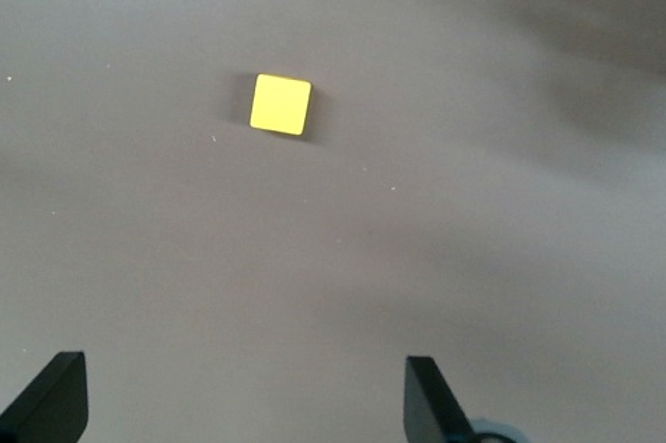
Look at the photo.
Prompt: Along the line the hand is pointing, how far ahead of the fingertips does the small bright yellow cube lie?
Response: 14 inches

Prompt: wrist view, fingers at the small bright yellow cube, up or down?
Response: Up

